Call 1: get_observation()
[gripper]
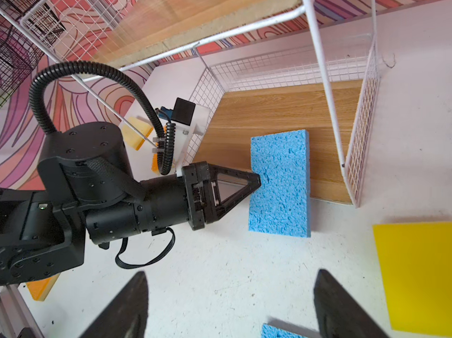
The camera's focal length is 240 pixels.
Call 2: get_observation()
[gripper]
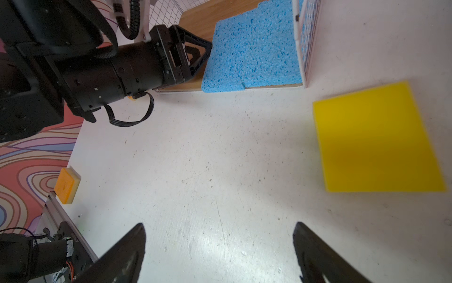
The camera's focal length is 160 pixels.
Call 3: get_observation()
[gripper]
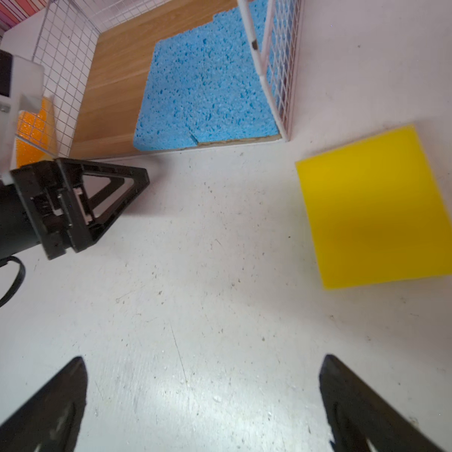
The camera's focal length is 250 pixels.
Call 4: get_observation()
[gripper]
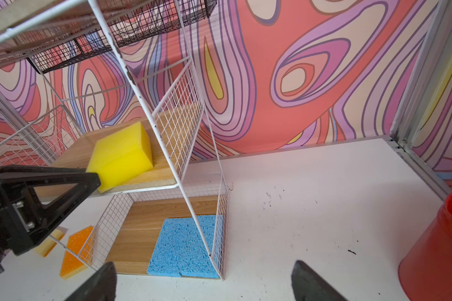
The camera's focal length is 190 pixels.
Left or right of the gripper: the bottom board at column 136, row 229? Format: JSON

{"answer": "left"}

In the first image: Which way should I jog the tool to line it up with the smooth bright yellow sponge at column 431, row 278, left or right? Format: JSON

{"answer": "right"}

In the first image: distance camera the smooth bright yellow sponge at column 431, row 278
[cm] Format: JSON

{"answer_cm": 21}

